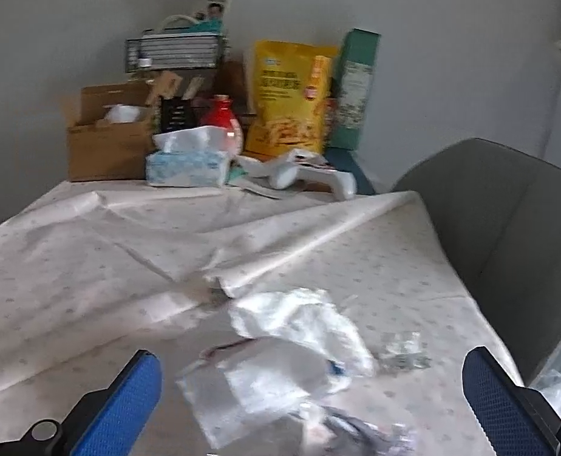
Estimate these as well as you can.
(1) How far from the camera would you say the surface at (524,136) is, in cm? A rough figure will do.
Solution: Approximately 107 centimetres.
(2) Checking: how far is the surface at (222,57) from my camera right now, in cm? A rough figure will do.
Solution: Approximately 96 centimetres.
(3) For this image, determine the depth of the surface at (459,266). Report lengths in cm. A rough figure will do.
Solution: Approximately 65 centimetres.
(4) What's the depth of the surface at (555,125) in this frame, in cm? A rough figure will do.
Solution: Approximately 101 centimetres.
